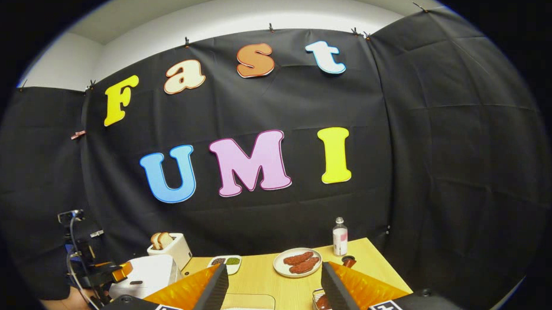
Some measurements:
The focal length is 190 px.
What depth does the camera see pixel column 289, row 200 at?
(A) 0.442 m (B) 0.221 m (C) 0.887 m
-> (C)
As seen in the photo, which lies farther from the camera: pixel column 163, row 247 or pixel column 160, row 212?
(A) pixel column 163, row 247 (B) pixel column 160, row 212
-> (B)
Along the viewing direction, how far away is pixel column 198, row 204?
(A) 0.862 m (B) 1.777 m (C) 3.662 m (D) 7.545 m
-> (A)
